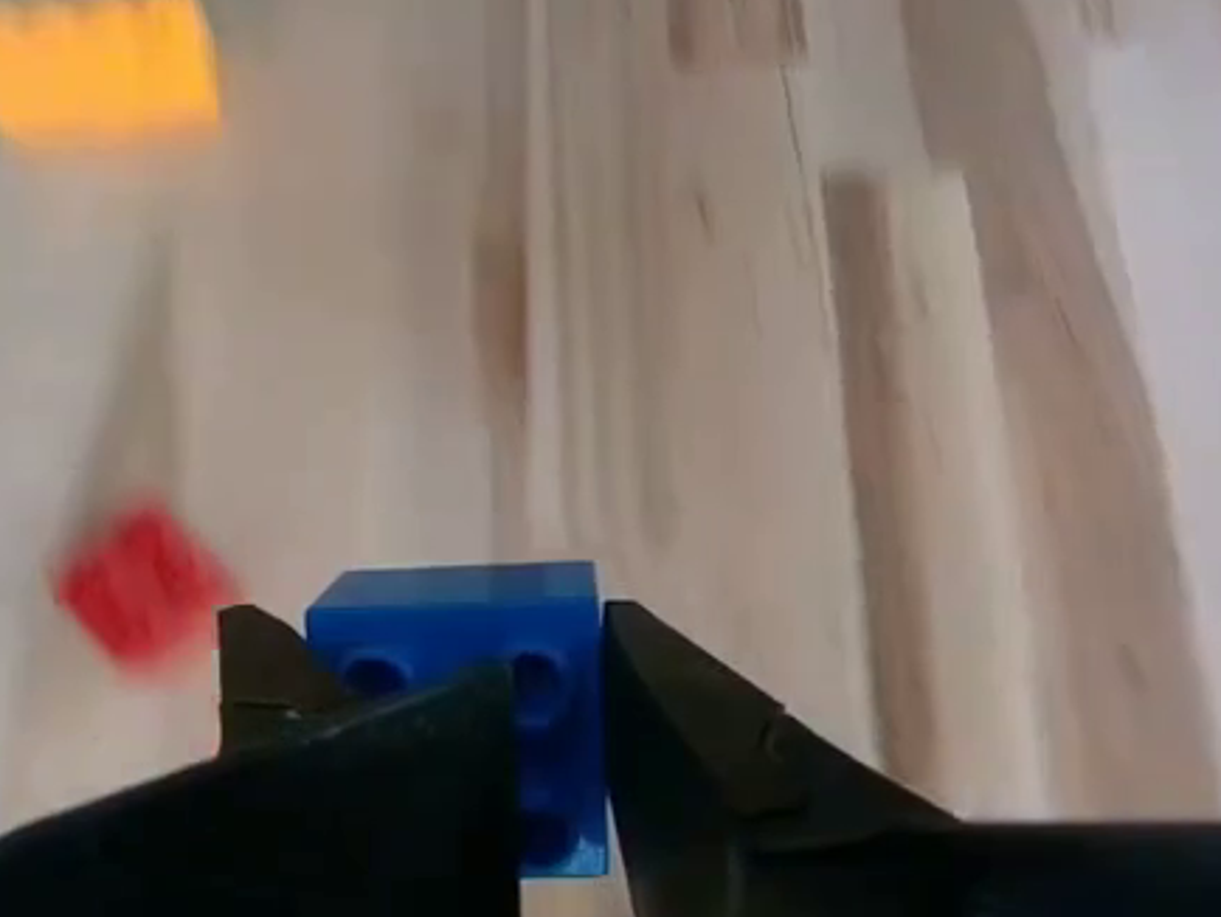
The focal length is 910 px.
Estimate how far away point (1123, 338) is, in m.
0.261
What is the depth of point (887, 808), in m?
0.064
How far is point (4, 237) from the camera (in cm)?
26.7
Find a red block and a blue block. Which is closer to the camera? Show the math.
Red block: at (144, 580), depth ≈ 21.9 cm
Blue block: at (400, 623), depth ≈ 9.9 cm
Compare the depths: 9.9 < 21.9
Closer to the camera: blue block
